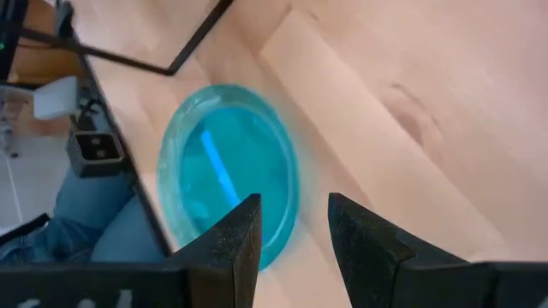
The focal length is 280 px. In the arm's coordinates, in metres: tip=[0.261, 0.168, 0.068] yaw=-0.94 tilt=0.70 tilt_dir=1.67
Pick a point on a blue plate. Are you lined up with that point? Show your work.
Blue plate: at (227, 161)
Going straight down, the gripper lands at: (363, 182)
Error right in the picture ~ -0.117 m
Error up in the picture ~ 0.010 m
Picture right, in the arm's axes = (cos(yaw), sin(yaw)) = (cos(-0.94), sin(-0.94)) = (0.590, -0.808)
Picture up, in the arm's axes = (-sin(yaw), cos(yaw)) = (0.808, 0.590)
Move = error right * picture right + error up * picture up = -0.117 * (0.590, -0.808) + 0.010 * (0.808, 0.590) = (-0.061, 0.100) m
Goal = tip + move = (0.261, 0.168) + (-0.061, 0.100) = (0.200, 0.268) m
Length of the move = sqrt((-0.061)**2 + 0.100**2) = 0.117 m
Lined up (within 0.02 m)? 0.117 >= 0.02, so no
